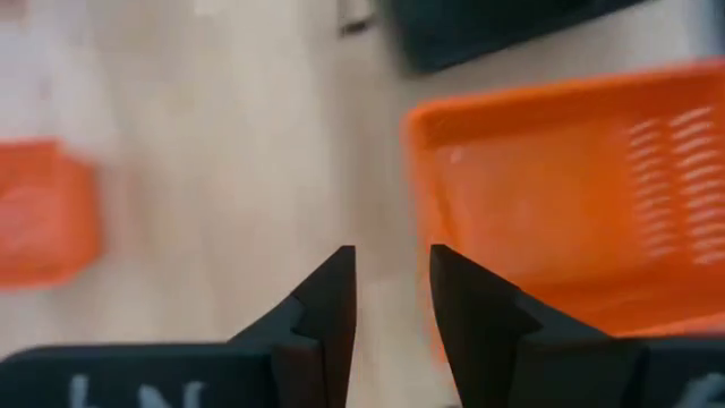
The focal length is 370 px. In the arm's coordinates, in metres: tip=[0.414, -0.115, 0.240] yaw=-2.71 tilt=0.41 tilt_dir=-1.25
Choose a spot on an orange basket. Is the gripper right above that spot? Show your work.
Orange basket: at (49, 203)
Where the gripper would land: (360, 237)
Error right in the image ≈ -0.273 m
Error up in the image ≈ 0.030 m
Image right, in the arm's axes = (cos(yaw), sin(yaw)) = (cos(-2.71), sin(-2.71)) = (-0.908, -0.418)
Image up, in the arm's axes = (-sin(yaw), cos(yaw)) = (0.418, -0.908)
Move = error right * image right + error up * image up = -0.273 * (-0.908, -0.418) + 0.030 * (0.418, -0.908) = (0.260, 0.087) m
Target = tip + move = (0.414, -0.115) + (0.260, 0.087) = (0.674, -0.028) m
Length of the move = sqrt(0.260^2 + 0.087^2) = 0.274 m
Lined up (within 0.02 m)? 0.274 >= 0.02, so no
